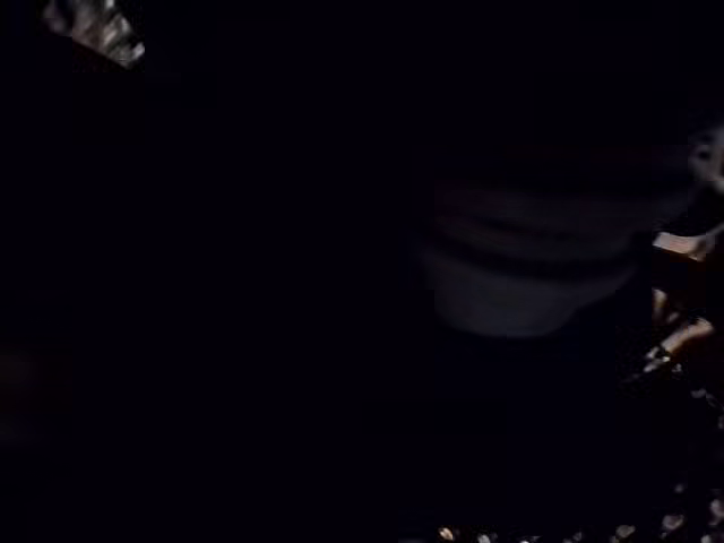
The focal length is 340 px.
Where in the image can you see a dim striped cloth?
[532,260]

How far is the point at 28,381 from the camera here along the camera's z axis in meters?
0.074
